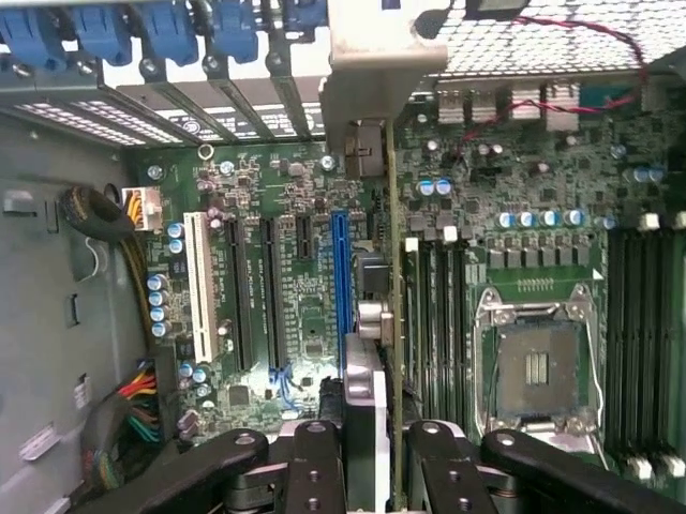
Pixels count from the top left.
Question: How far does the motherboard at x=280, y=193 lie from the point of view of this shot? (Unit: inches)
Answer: Maybe 9.7 inches.

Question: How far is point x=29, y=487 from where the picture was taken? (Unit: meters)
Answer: That's 0.160 meters.

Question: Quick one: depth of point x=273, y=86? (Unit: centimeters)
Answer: Approximately 14.9 centimeters.

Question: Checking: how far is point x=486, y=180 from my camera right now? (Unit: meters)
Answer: Roughly 0.246 meters from the viewpoint.

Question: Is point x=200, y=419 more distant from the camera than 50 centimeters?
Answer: no

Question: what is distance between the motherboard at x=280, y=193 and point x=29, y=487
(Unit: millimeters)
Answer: Estimated: 174 millimeters.

